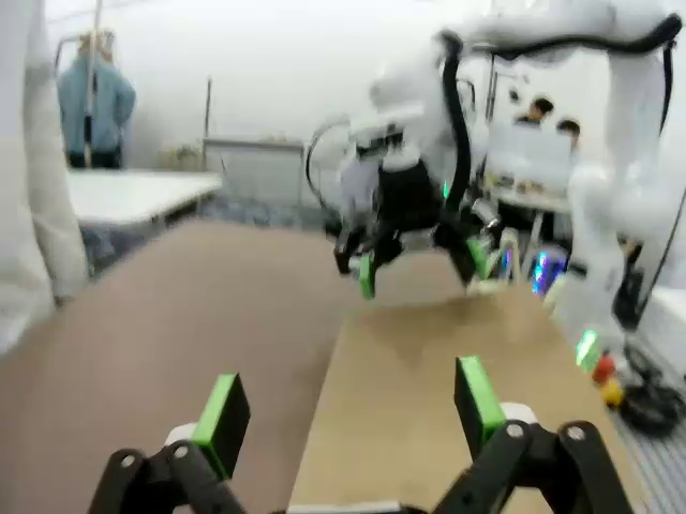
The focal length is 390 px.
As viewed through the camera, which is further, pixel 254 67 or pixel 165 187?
pixel 254 67

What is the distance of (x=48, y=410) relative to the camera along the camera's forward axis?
271 millimetres

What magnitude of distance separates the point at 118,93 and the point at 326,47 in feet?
7.312

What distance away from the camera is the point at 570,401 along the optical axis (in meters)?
0.226

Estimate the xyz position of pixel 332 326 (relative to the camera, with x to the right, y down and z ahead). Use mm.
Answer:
(-16, 83, 501)

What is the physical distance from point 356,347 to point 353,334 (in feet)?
0.062

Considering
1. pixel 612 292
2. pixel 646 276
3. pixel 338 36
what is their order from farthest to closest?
pixel 338 36 → pixel 646 276 → pixel 612 292

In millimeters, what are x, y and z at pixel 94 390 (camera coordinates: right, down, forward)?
(-249, 127, 314)

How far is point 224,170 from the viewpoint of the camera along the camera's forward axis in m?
3.947

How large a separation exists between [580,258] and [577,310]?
0.317 feet

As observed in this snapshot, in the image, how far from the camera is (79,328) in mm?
400

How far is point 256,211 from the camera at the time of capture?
3.735m

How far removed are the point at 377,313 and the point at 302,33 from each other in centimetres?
389.9

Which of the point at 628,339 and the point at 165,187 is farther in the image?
the point at 165,187

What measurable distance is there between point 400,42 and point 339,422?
158.34 inches

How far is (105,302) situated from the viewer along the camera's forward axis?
464 millimetres

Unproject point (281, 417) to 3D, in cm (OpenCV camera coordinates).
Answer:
(-5.9, 14.3, 33.6)

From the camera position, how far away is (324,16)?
335.4 centimetres

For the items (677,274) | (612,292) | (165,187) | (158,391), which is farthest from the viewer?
(677,274)

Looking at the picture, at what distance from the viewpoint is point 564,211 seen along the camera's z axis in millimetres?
2199

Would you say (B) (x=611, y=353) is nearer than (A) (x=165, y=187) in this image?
Yes

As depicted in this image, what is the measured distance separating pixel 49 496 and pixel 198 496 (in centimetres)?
25.2

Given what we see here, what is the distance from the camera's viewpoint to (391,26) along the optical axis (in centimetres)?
338.8
